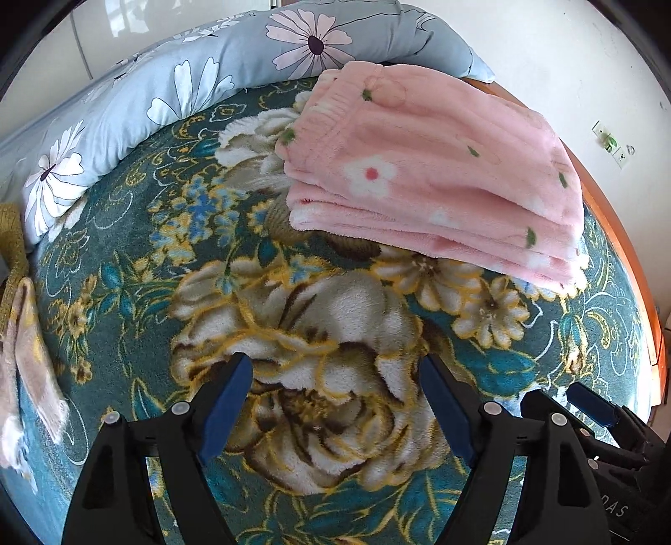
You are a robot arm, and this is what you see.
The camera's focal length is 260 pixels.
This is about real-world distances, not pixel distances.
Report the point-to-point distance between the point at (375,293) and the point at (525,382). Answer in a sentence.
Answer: Going straight from the point at (375,293) to the point at (525,382) covers 16.4 centimetres.
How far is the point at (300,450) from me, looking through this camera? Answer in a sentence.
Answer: The range from the camera to the point at (300,450) is 15.2 centimetres.
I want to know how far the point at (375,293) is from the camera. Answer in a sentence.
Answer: The point at (375,293) sits 19.9 centimetres from the camera.
